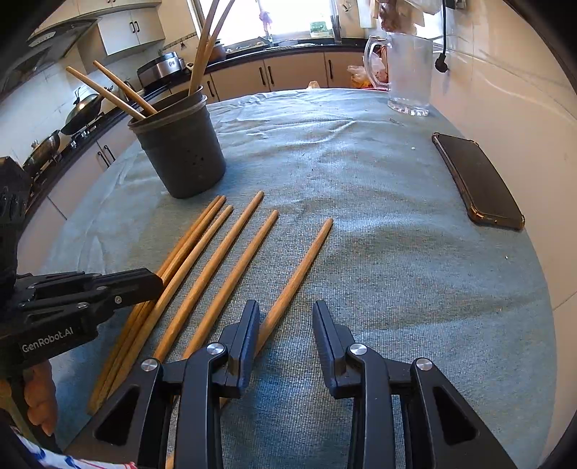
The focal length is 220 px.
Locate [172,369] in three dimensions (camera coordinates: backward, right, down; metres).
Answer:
(-0.066, -0.042, 0.045)

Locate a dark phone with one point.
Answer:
(476, 180)

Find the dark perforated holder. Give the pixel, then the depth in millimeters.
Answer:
[180,152], 173 millimeters

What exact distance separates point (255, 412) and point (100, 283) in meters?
0.125

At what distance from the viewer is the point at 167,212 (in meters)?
0.209

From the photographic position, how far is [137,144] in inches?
15.58

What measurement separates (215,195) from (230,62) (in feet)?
4.556

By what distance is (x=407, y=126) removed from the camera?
249 millimetres

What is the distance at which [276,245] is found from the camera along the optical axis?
16.1 cm

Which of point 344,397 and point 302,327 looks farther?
point 302,327

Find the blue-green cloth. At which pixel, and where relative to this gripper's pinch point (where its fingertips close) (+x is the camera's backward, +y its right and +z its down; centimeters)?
(379, 274), offset (-0.4, 6.0, -2.0)

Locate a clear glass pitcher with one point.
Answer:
(408, 72)

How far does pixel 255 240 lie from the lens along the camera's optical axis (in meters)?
0.161

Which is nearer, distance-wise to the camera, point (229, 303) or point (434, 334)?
point (434, 334)

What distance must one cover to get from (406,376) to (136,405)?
3.78 inches

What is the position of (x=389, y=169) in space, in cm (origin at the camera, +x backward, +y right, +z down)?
(-19.4, 10.5, -8.0)

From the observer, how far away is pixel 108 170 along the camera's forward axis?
354mm

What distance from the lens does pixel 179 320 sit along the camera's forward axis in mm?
130

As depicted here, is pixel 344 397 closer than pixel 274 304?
Yes

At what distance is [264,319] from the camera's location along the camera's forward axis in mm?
127

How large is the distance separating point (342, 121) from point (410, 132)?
0.098m
